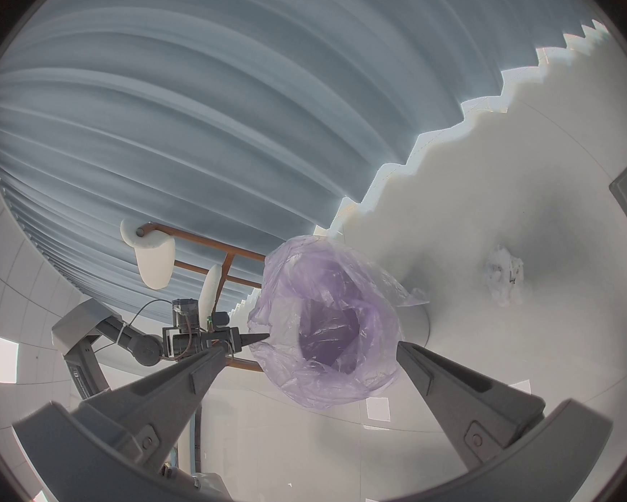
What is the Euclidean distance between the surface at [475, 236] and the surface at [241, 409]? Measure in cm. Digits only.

171.0

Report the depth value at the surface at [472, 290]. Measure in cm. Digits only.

31.8

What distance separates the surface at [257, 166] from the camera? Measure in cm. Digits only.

61.7

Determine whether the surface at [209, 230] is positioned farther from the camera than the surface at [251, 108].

Yes

